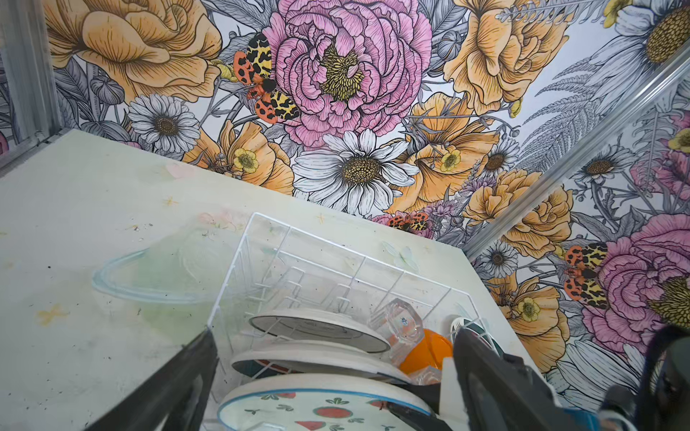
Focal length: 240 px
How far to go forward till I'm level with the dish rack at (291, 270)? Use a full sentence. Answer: Only counting the approach direction, the dish rack at (291, 270) is forward of the fingertip plane by 314 mm.
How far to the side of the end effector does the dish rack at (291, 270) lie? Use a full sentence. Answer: The left-right offset of the dish rack at (291, 270) with respect to the end effector is 84 mm to the left.
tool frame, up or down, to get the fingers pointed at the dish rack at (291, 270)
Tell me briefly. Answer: You'd move down.
